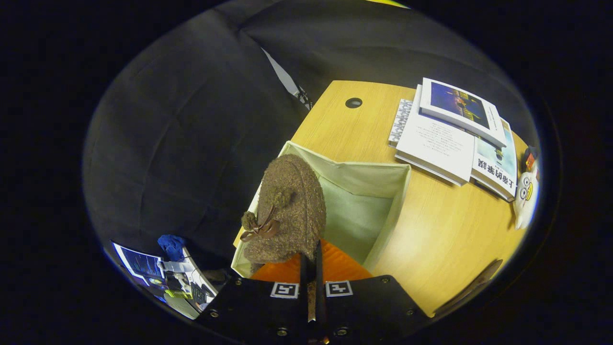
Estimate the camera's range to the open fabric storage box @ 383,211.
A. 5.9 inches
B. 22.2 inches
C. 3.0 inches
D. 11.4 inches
D. 11.4 inches
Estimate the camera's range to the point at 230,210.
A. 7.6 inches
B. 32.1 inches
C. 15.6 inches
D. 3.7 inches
B. 32.1 inches
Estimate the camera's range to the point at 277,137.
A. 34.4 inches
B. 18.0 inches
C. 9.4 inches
A. 34.4 inches
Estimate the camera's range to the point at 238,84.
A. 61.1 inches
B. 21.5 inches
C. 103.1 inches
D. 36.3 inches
B. 21.5 inches
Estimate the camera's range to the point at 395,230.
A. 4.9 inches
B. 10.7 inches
B. 10.7 inches
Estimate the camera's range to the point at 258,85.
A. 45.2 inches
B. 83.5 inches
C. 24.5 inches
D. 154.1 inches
C. 24.5 inches
